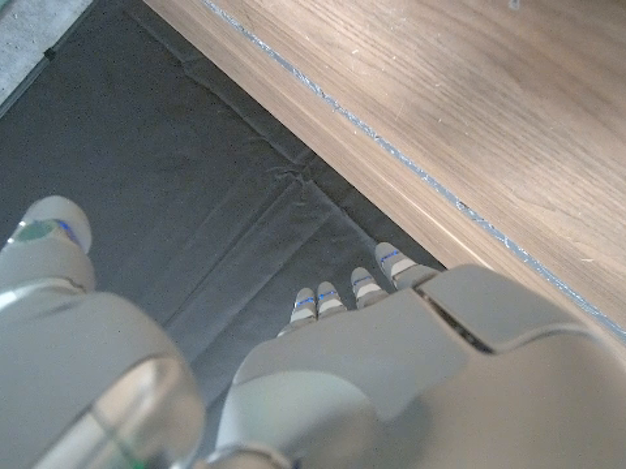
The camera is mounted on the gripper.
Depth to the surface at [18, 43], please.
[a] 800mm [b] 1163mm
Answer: a
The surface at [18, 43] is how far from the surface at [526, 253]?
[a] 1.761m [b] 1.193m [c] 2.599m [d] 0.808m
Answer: b
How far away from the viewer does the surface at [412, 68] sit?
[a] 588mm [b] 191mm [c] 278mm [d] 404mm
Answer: b
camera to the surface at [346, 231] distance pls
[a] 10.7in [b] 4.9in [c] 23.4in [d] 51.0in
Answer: c
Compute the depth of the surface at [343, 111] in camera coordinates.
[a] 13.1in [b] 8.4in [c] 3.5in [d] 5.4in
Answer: a
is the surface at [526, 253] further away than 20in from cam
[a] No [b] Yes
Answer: a
